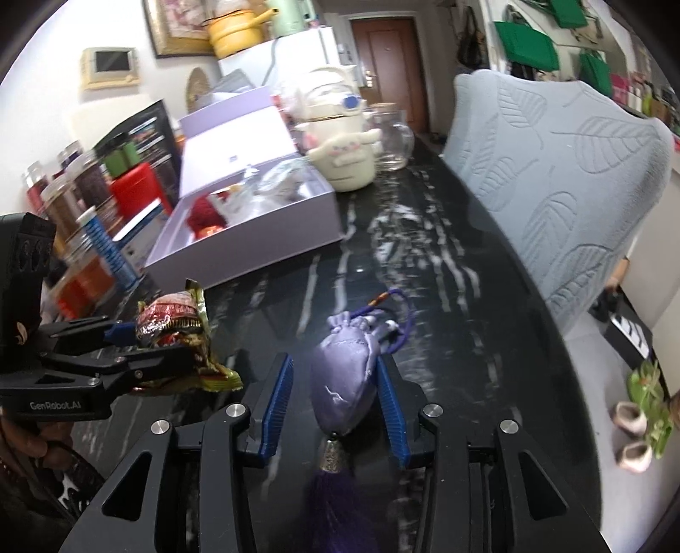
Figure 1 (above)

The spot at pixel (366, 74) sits 273 cm from the camera.
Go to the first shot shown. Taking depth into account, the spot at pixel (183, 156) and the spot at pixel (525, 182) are 63 cm apart.
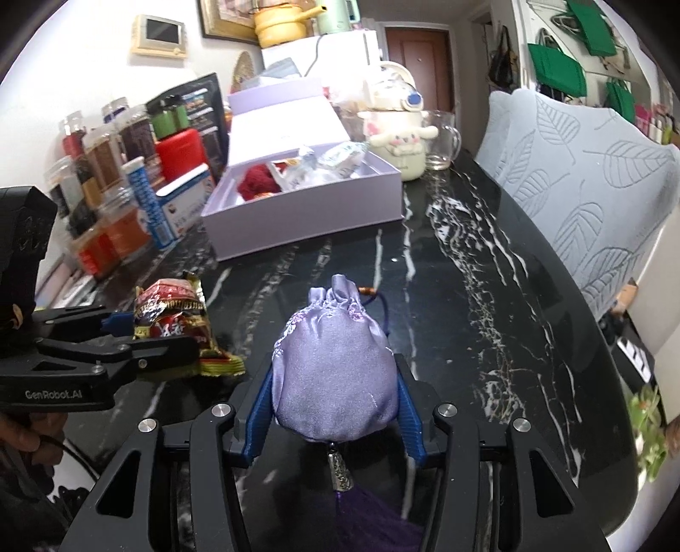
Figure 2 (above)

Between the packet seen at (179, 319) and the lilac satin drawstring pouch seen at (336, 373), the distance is 10 cm.
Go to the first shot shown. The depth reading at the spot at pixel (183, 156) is 44 cm.
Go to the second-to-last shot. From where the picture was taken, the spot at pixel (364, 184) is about 36 cm away.
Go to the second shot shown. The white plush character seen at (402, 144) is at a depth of 32 cm.
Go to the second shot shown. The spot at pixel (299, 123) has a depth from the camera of 44 cm.
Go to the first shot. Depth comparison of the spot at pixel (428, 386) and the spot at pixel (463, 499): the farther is the spot at pixel (428, 386).
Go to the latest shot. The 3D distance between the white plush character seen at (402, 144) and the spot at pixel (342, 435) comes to 35 cm.
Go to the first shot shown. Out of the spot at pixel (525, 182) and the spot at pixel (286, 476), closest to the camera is the spot at pixel (286, 476).
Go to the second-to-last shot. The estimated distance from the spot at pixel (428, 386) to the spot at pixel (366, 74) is 404 cm.
